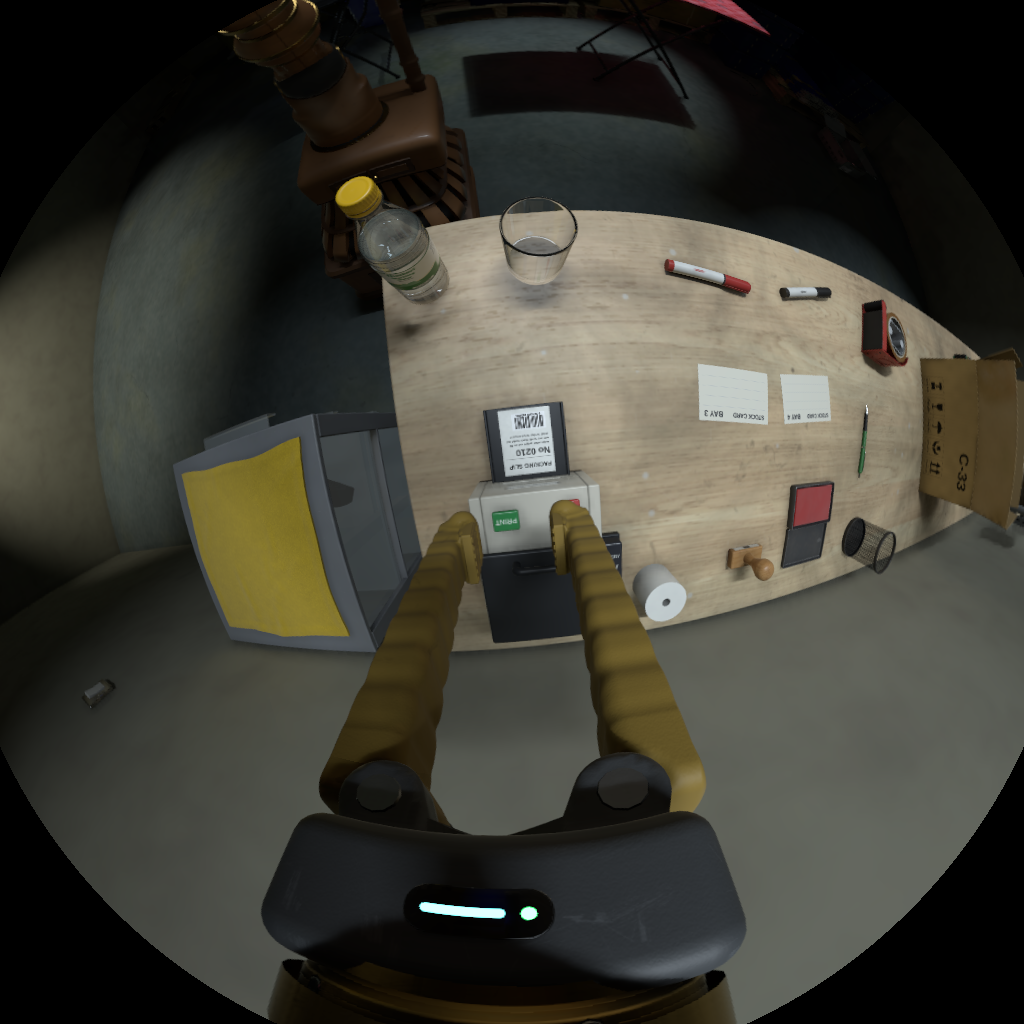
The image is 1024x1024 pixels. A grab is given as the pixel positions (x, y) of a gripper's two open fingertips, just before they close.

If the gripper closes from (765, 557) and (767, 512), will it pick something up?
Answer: No

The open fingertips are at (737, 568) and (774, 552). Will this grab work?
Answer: Yes

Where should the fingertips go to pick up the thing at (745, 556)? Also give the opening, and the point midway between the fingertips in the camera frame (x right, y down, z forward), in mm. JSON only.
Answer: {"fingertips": [[740, 580], [770, 546]], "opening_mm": 69, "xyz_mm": [351, 74, 398]}

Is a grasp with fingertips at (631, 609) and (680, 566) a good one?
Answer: Yes

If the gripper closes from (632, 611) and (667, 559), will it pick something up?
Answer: Yes

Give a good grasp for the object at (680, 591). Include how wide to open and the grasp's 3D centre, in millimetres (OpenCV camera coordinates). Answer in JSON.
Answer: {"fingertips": [[635, 608], [680, 572]], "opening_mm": 80, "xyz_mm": [202, 109, 431]}

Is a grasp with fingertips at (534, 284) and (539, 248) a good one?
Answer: Yes

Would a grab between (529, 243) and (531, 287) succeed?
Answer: Yes

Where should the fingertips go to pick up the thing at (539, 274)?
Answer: [[496, 257], [574, 261]]

